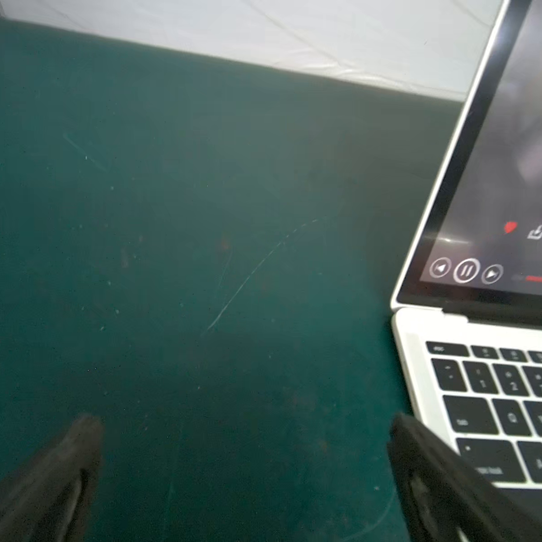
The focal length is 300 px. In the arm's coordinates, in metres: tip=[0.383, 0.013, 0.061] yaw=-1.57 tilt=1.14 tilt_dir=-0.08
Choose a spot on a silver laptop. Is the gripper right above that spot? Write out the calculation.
Silver laptop: at (538, 298)
Going straight down, the gripper lands at: (229, 458)
Error right in the image ≈ 0.175 m
Error up in the image ≈ 0.074 m
Image right, in the arm's axes = (cos(yaw), sin(yaw)) = (cos(-1.57), sin(-1.57)) = (0.001, -1.000)
Image up, in the arm's axes = (-sin(yaw), cos(yaw)) = (1.000, 0.001)
Move = error right · image right + error up · image up = 0.175 · (0.001, -1.000) + 0.074 · (1.000, 0.001) = (0.074, -0.175) m
Goal = tip + move = (0.383, 0.013) + (0.074, -0.175) = (0.457, -0.162) m
Distance to move = √(0.074² + (-0.175)²) = 0.190 m
Lined up (within 0.02 m)? 0.190 ≥ 0.02, so no
